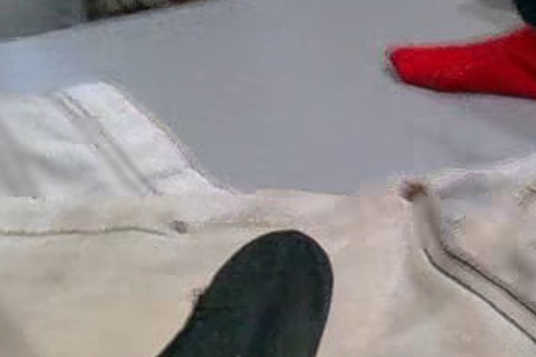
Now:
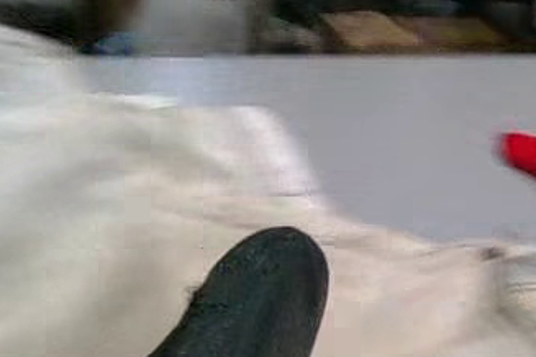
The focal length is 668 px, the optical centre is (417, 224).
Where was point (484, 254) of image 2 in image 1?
[406, 191]
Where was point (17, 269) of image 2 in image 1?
out of view
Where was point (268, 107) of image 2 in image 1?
[114, 78]
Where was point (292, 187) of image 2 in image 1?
[160, 167]
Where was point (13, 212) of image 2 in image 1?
out of view
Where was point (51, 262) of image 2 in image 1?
out of view
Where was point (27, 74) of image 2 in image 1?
out of view
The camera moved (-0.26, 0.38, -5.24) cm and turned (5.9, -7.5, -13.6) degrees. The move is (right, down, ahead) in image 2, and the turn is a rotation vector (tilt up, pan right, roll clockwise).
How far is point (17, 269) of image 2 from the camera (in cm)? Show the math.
In image 1: out of view, so can't triangulate
Depth ≈ 17.1 cm
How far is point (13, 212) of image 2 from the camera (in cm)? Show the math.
In image 1: out of view, so can't triangulate
Depth ≈ 18.0 cm
